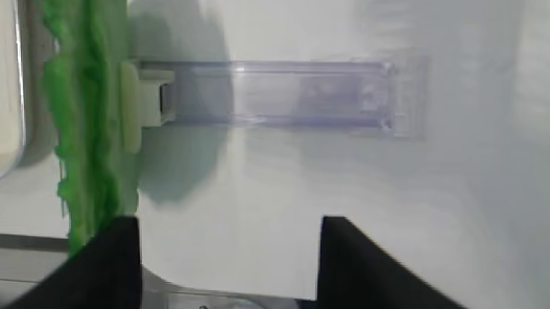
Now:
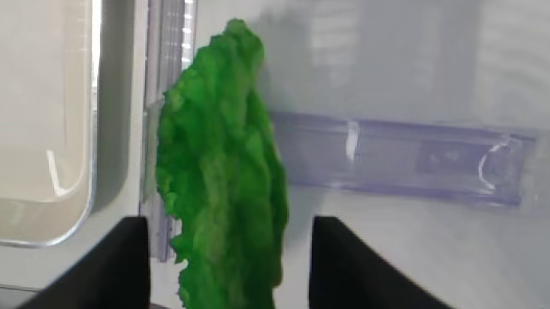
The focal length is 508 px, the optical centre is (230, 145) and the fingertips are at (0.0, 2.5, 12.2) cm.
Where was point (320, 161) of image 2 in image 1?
[218, 102]
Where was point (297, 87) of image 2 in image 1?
[192, 38]
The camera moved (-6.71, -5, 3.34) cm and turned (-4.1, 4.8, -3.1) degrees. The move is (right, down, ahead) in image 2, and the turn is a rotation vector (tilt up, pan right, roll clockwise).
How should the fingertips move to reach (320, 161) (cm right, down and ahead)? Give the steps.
Same point in image 1: (218, 102)
Lens distortion: small
Corrected for the turn = (218, 102) rotated by (4.1, -4.8, 3.1) degrees = (178, 63)
Disparity in x = 178 - 320 = -142 px
Pixels from centre = 178 - 230 = -52 px
Depth = (focal length * move right - pixels from centre * move ahead) / disparity = (508 * (-6.71) - (-52) * 3.34) / (-142) = (-3408.68 - (-173.68)) / (-142) = -3235 / (-142) = 22.8 cm
Right of the camera = (x - centre x) * depth / focal length = (320 - 230) * 22.8 / 508 = 4.0 cm
Down from the camera = (y - centre y) * depth / focal length = (161 - 145) * 22.8 / 508 = 0.7 cm
From the fingertips = (right, down, depth) - fingertips = (4.0, 0.7, 22.8) - (0.0, 2.5, 12.2) = (4.0, -1.8, 10.6) cm
Would closing now pinch that exact spot? no
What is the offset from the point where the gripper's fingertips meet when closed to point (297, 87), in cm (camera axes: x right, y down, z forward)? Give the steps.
Same point in image 1: (192, 38)
Lens distortion: small
Corrected for the turn = (192, 38) rotated by (4.1, -4.8, 3.1) degrees = (155, -5)
Disparity in x = 155 - 297 = -142 px
Pixels from centre = 155 - 230 = -75 px
Depth = (focal length * move right - pixels from centre * move ahead) / disparity = (508 * (-6.71) - (-75) * 3.34) / (-142) = (-3408.68 - (-250.5)) / (-142) = -3158.18 / (-142) = 22.2 cm
Right of the camera = (x - centre x) * depth / focal length = (297 - 230) * 22.2 / 508 = 2.9 cm
Down from the camera = (y - centre y) * depth / focal length = (87 - 145) * 22.2 / 508 = -2.5 cm
From the fingertips = (right, down, depth) - fingertips = (2.9, -2.5, 22.2) - (0.0, 2.5, 12.2) = (2.9, -5.0, 10.0) cm
Would closing now pinch that exact spot? no
